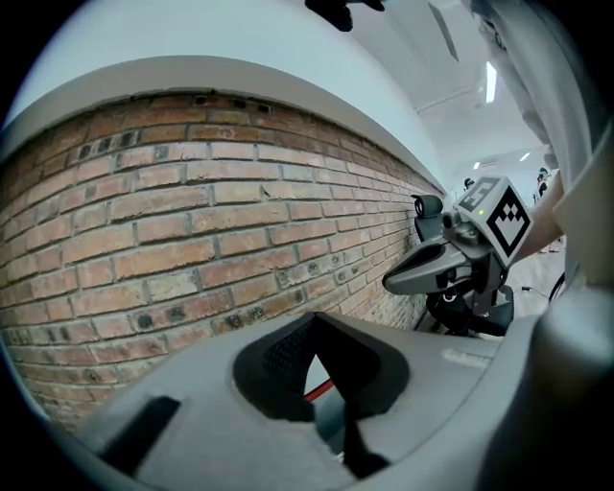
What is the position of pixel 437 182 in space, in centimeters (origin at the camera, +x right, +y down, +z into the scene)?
(176.8, -84.5, 153.4)

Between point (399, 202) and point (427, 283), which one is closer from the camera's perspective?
point (427, 283)

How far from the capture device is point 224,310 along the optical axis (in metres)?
0.281

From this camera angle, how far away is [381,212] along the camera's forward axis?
68.4cm

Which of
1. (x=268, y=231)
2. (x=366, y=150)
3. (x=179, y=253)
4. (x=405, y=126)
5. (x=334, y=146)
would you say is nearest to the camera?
(x=179, y=253)

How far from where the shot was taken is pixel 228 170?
0.986 ft

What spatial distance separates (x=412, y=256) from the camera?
0.190 m

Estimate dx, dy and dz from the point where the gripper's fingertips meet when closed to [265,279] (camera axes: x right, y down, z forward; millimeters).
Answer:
(-119, 36, 232)

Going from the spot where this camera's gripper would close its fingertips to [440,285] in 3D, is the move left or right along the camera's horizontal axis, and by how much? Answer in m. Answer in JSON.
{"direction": "right", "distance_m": 0.137}

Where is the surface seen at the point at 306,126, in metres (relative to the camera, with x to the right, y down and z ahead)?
(-0.014, -0.425, 0.439)

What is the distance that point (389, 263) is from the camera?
0.709 m

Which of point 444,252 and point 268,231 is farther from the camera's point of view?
point 268,231

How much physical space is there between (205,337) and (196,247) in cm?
20.1

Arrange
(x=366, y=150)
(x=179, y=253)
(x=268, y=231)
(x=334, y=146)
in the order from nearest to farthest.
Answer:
(x=179, y=253) → (x=268, y=231) → (x=334, y=146) → (x=366, y=150)

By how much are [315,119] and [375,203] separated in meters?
0.461

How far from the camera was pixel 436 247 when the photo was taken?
16.1 cm

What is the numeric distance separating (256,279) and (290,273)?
0.299 ft

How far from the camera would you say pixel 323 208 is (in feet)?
1.517

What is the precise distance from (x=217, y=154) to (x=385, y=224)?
2.466ft

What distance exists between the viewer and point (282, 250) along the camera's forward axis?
14.72 inches

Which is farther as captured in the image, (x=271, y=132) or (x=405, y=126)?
(x=405, y=126)

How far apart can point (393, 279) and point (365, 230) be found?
45.5 cm

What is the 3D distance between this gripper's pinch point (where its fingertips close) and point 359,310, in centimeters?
52.5

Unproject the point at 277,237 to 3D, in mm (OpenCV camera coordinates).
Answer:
(-84, -16, 368)

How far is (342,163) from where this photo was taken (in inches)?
21.07

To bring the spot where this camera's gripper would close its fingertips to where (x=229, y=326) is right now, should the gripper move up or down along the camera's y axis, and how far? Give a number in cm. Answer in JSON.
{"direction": "down", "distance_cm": 14.0}

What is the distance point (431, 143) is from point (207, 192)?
2866 millimetres
